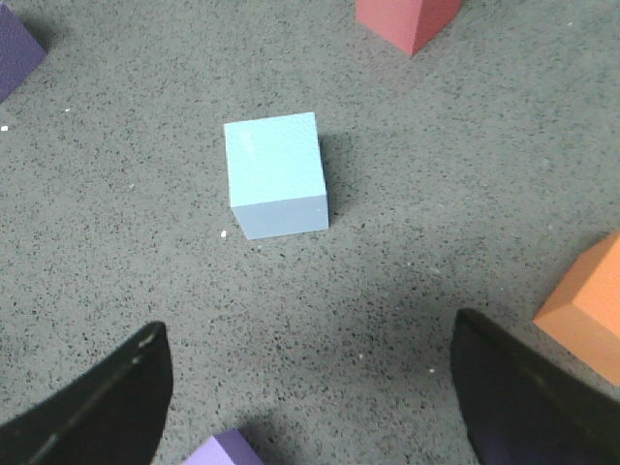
In the pointing direction, the distance still to close between the jaws and the medium blue block at (276, 181) is 7 inches.
Compared with the jaws, the orange block at (579, 315) is off to the right.
For alignment with the medium blue block at (276, 181), the direction of travel is left.
